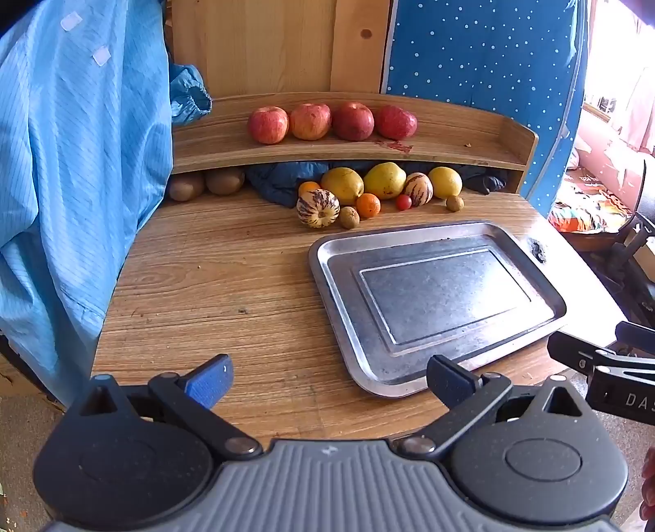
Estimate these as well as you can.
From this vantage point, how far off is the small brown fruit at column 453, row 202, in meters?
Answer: About 0.430 m.
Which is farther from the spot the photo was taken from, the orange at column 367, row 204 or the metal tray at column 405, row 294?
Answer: The orange is further away.
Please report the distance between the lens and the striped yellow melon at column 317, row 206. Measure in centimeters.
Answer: Somewhere near 35.2 cm.
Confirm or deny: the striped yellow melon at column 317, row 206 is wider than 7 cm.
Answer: Nope.
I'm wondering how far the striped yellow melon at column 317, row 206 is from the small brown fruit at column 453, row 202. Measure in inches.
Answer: That's roughly 8.8 in.
